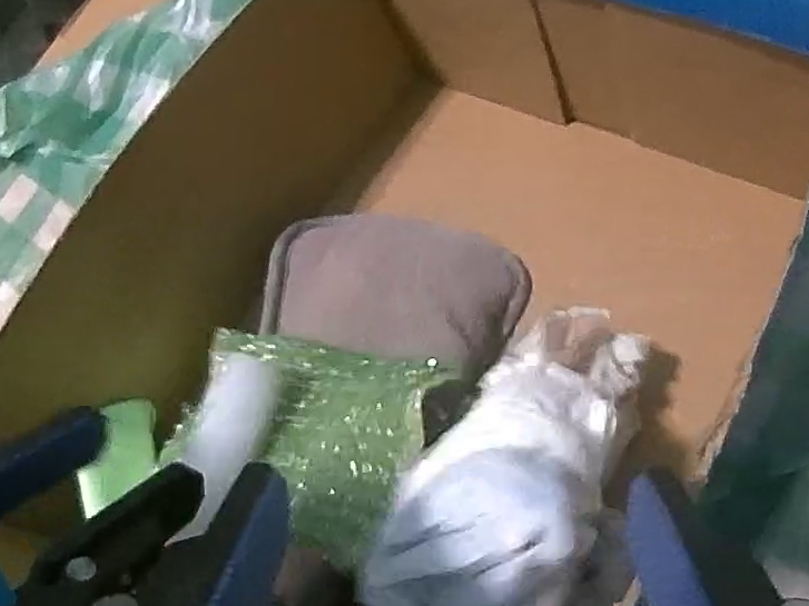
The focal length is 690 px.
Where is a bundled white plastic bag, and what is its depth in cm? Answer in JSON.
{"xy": [485, 543], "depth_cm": 16.4}
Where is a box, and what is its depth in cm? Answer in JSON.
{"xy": [615, 111], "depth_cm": 28.4}
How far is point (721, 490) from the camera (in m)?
0.225
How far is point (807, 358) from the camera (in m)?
0.234
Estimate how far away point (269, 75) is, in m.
0.278
